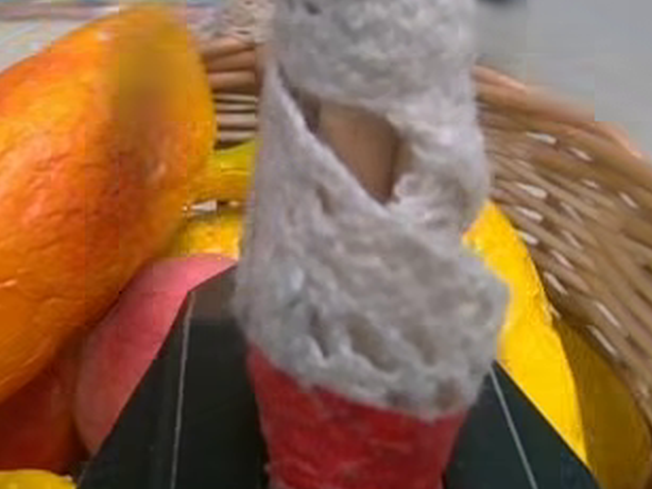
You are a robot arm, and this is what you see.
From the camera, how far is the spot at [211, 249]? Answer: It's 7.0 in away.
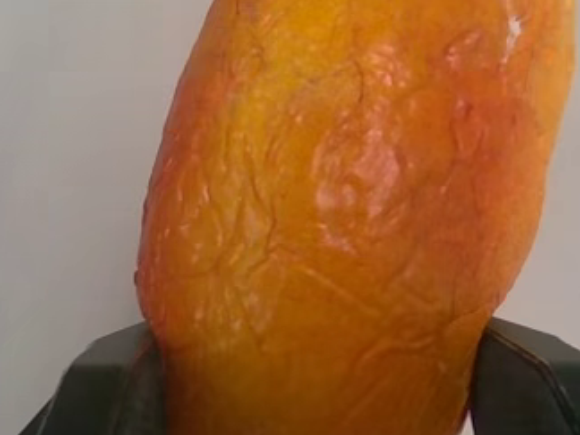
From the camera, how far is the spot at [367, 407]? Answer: It's 3.2 in away.
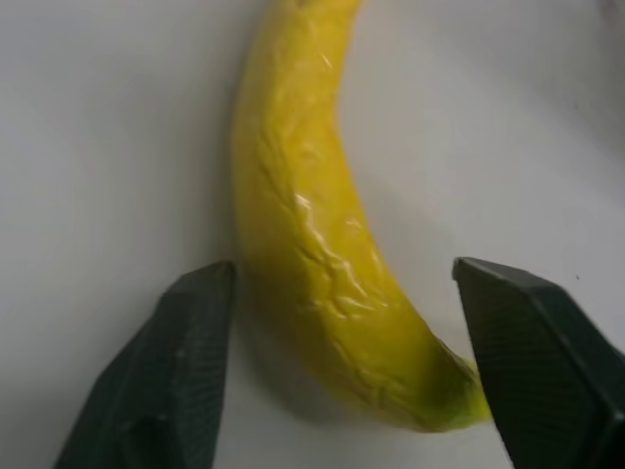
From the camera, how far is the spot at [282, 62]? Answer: It's 3.9 in away.
